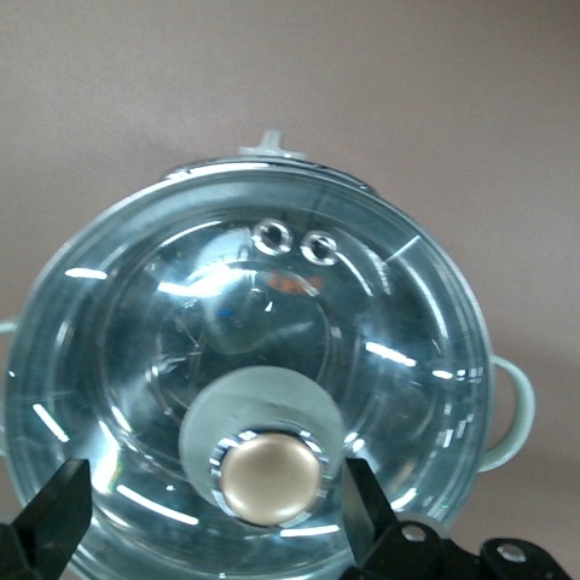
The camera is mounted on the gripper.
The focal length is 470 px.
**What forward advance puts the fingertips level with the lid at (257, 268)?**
9.3 centimetres.

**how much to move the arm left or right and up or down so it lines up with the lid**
1.6 centimetres right and 6.8 centimetres up should do it.

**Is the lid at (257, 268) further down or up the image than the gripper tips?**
In the image, the lid at (257, 268) appears further up.

